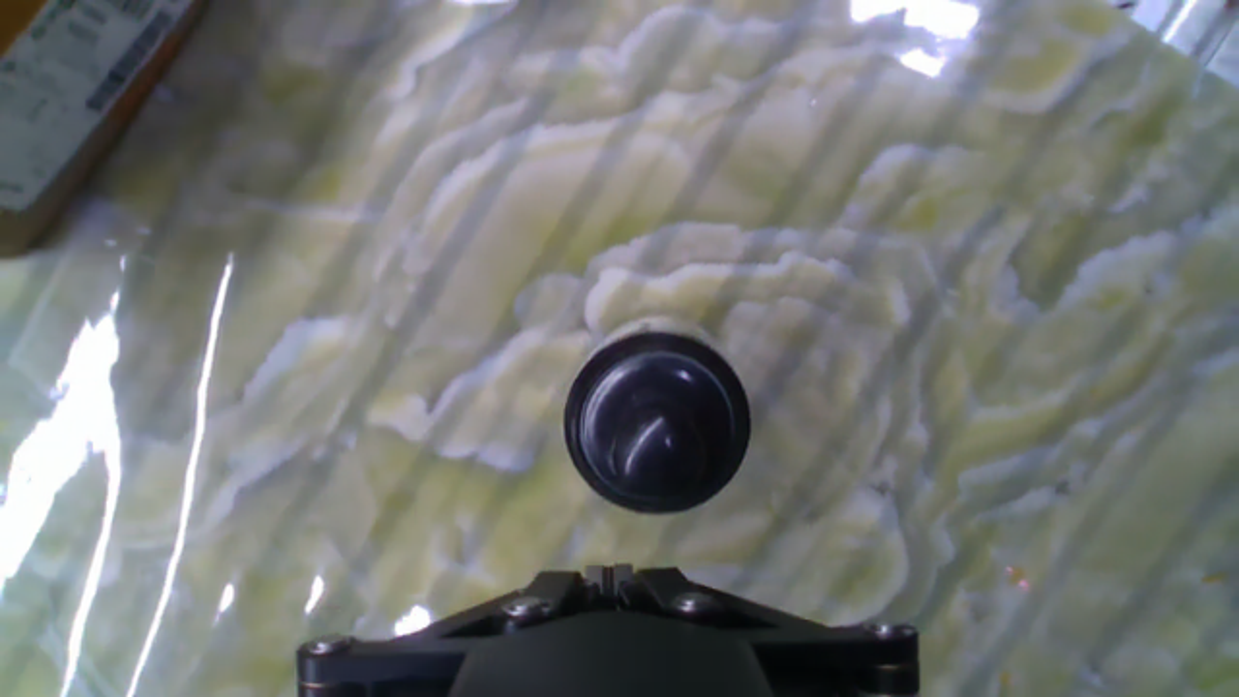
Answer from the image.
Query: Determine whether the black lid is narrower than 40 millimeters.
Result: No.
